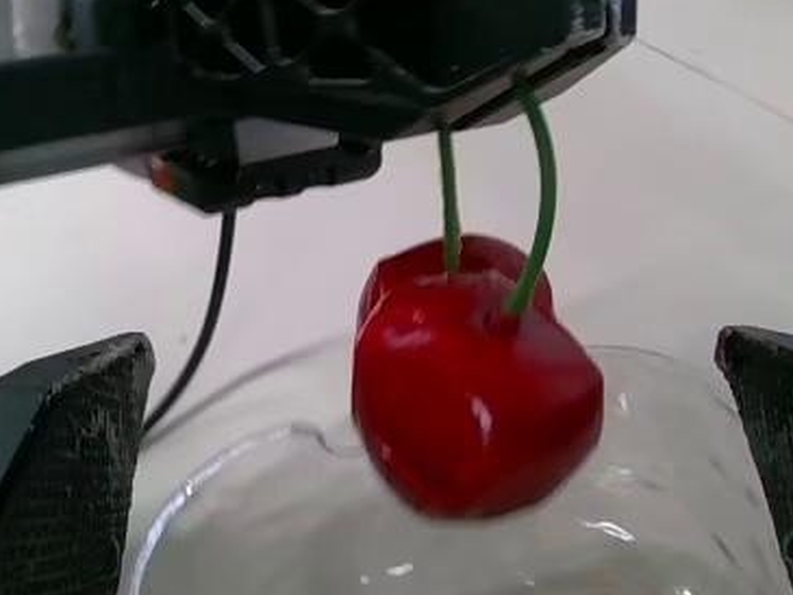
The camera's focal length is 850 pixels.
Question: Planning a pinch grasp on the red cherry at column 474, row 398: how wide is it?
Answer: Approx. 2.8cm

